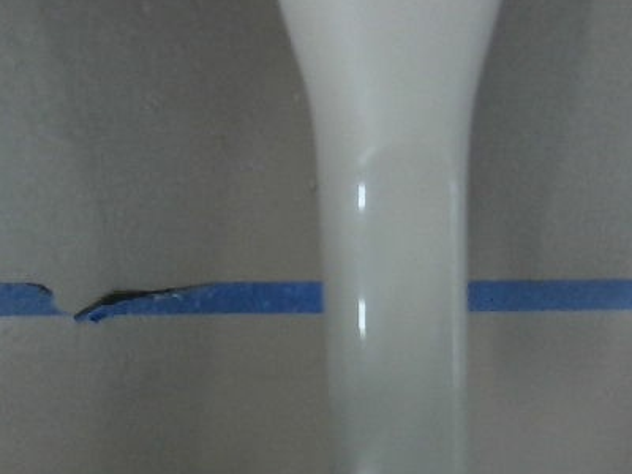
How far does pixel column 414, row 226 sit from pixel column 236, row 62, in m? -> 0.064 m
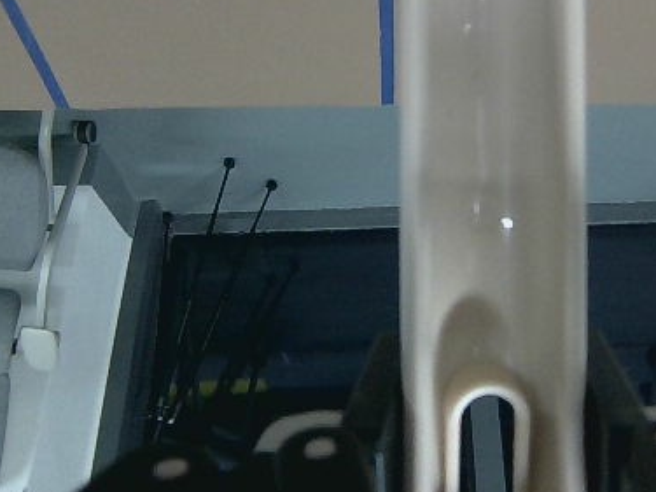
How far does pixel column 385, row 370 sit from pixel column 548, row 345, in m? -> 0.030 m
